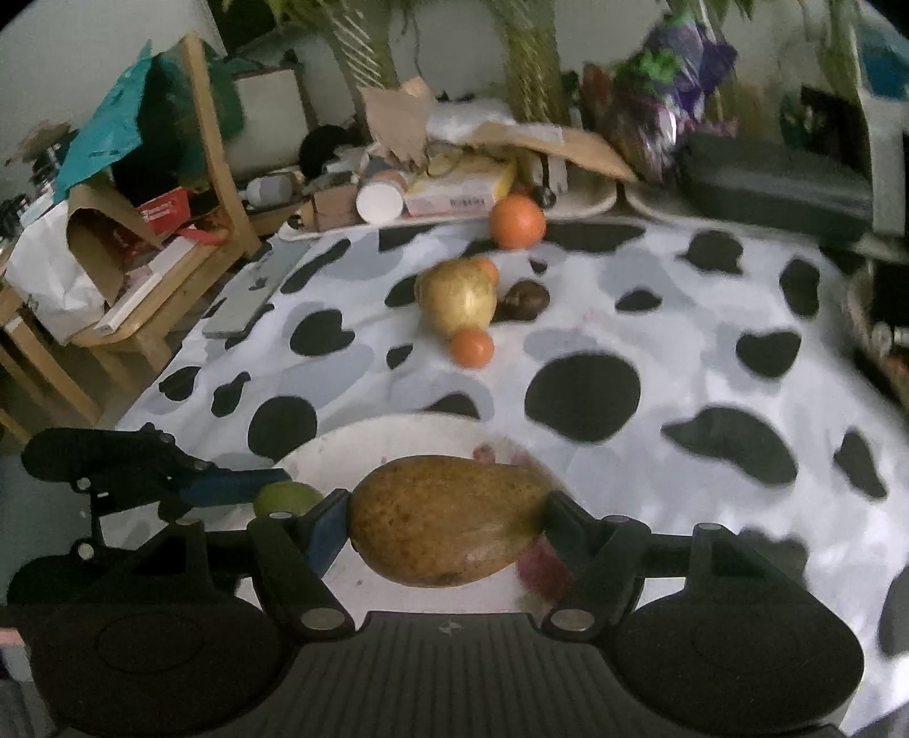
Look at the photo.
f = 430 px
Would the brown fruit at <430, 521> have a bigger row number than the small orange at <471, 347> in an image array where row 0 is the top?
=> yes
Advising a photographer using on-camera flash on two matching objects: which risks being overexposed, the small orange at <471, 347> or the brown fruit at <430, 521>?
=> the brown fruit
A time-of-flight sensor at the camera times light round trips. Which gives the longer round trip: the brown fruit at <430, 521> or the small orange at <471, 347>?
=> the small orange
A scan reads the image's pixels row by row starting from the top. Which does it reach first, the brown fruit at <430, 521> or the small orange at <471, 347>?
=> the small orange
